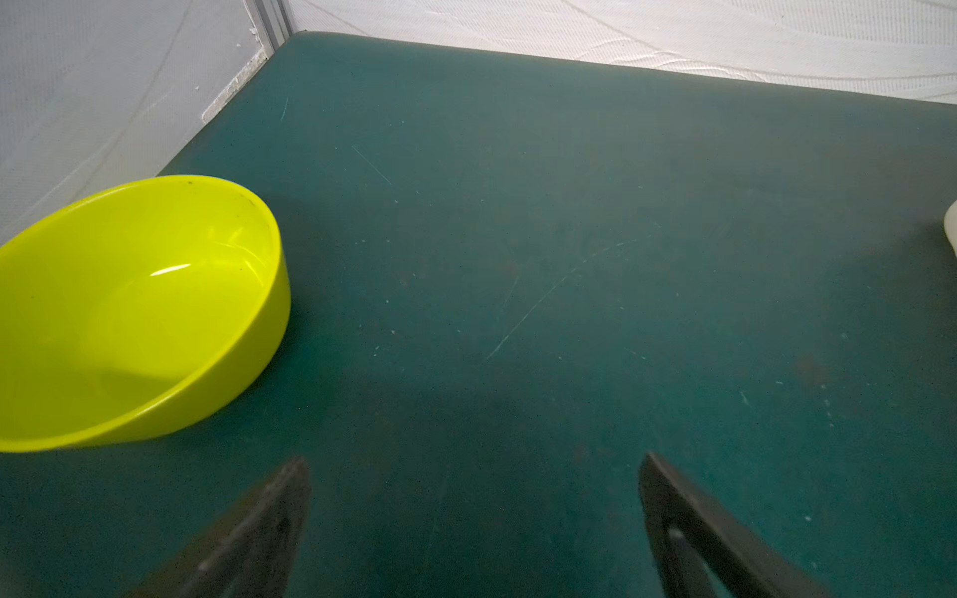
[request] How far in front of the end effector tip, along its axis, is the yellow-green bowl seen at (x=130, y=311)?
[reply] About 83mm.
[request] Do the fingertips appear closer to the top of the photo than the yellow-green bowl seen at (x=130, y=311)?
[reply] No.
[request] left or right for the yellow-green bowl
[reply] Left.
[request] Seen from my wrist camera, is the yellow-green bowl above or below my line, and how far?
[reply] Up by 3mm.
